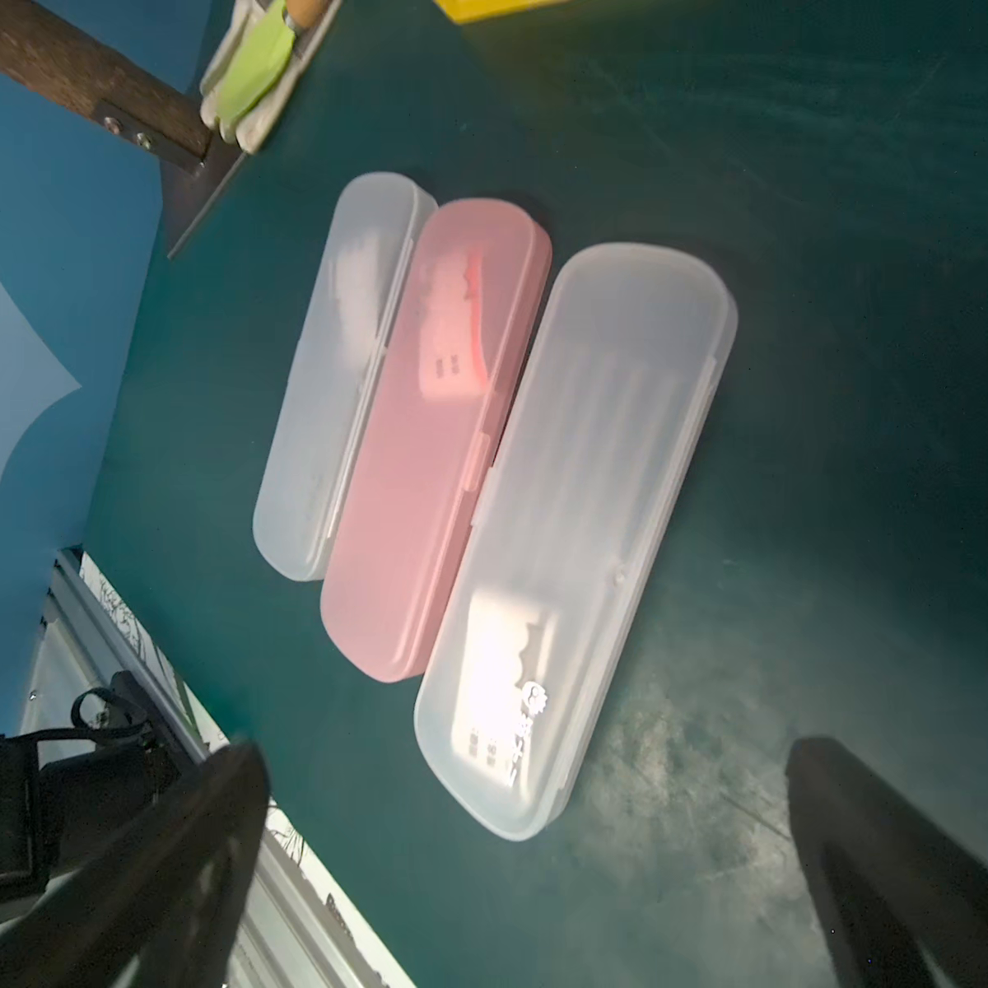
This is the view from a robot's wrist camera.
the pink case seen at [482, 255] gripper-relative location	0.021 metres left, then 0.053 metres up, then 0.214 metres forward
